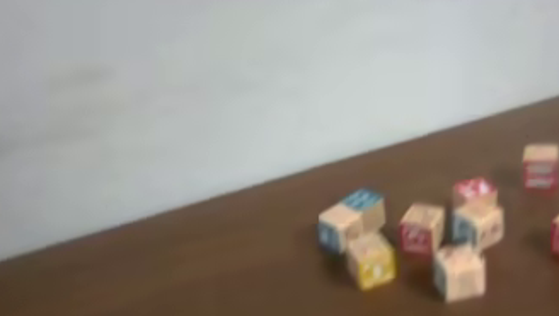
Is the surface at (442, 181) or the cubes at (459, 272) the nearer one?
(a) the cubes at (459, 272)
(b) the surface at (442, 181)
=> a
Is the surface at (430, 118) or the surface at (459, 258) the nearer one?
(a) the surface at (430, 118)
(b) the surface at (459, 258)
=> b
Is the surface at (111, 79) or the surface at (314, 144) the nearer one?
(a) the surface at (314, 144)
(b) the surface at (111, 79)
=> b
Quick one: depth of the surface at (60, 123)?
(a) 265 millimetres
(b) 837 millimetres
(c) 570 millimetres
(d) 389 millimetres
=> c
Report the depth value at the surface at (246, 270).
(a) 296 millimetres
(b) 507 millimetres
=> b
Straight-line distance, the cubes at (459, 272) to the surface at (459, 258)?
=> 12 millimetres.
Estimate the real-world distance between the surface at (442, 181) and the surface at (246, 270).
(a) 143 millimetres
(b) 229 millimetres
=> b
